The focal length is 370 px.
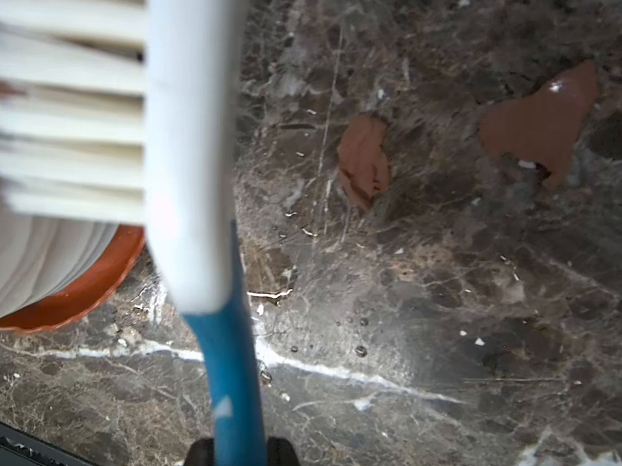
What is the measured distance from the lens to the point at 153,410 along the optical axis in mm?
217

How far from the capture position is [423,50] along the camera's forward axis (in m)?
0.178

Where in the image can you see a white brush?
(193, 72)

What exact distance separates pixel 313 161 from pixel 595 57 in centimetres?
11.4

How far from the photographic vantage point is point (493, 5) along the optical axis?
173 millimetres

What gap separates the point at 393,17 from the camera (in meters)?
0.176

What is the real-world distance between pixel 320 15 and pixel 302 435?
0.664 ft

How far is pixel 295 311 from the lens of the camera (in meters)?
0.200

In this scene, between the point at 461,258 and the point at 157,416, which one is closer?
the point at 461,258

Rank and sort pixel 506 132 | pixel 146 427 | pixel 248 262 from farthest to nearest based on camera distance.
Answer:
pixel 146 427
pixel 248 262
pixel 506 132

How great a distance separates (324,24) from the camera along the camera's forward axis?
17.9cm

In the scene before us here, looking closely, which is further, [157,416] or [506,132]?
[157,416]

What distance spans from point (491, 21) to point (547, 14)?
1.9cm

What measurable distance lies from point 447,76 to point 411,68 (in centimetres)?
1.5

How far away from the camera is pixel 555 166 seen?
0.581 feet

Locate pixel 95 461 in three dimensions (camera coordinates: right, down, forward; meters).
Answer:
(-0.148, 0.147, 0.228)

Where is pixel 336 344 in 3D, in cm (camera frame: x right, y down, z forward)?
(1.1, 5.4, 20.1)

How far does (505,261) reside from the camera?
0.188 meters
